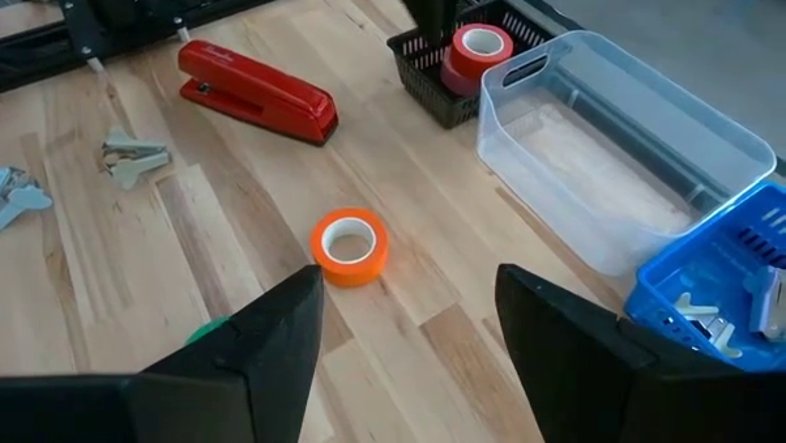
What forward advance puts the fingertips level with the red tape roll at <475, 49>? Answer in a sentence.
The gripper's remaining advance to be level with the red tape roll at <475, 49> is 38.5 centimeters.
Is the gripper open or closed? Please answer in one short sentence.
The gripper is open.
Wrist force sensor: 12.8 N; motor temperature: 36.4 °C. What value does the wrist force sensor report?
12.8 N
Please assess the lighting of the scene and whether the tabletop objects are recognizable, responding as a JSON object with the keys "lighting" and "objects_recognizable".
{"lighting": "adequate", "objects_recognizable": true}
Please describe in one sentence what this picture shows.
The picture shows a wooden work surface viewed from above a black gripper, with an orange tape roll, a red stapler, staple removers, and several containers, one of which holds red tape.
Need the left-right offset of the red tape roll at <475, 49> wrt the fingertips. Answer in a sentence.
Compared with the fingertips, the red tape roll at <475, 49> sits off to the side by 9.5 centimeters to the right.
